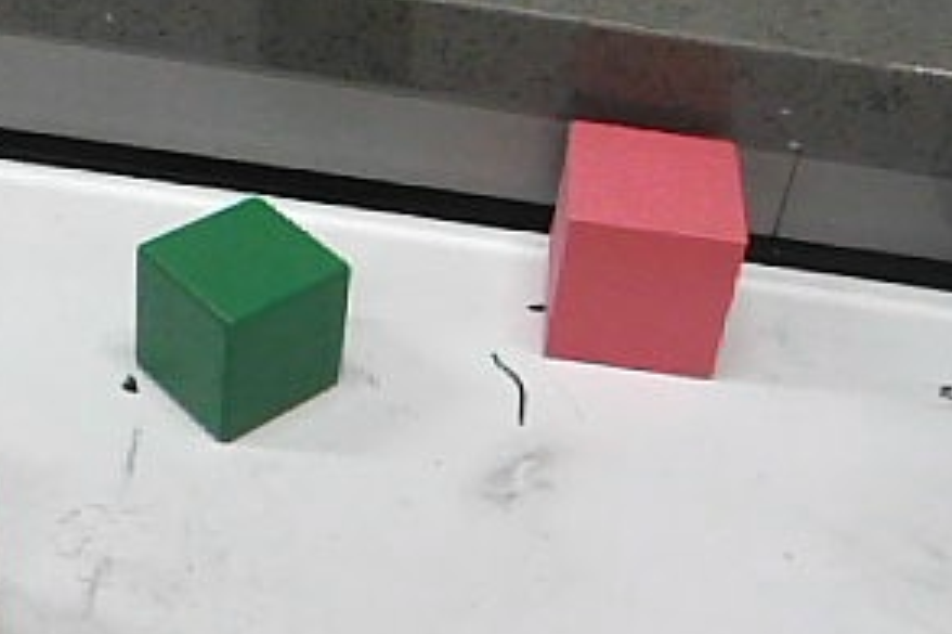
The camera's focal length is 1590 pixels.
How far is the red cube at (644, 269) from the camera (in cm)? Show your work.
Actual size ≈ 7.9 cm
Edges: (631, 364), (664, 135)
Size in pixels = √((664 − 631)² + (364 − 135)²) = 231 px
Depth = focal length × actual size / size in pixels = 1590 × 7.9 / 231 = 54.4 cm
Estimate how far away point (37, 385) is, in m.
0.499
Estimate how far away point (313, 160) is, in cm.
59.7
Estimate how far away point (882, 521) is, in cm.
49.9
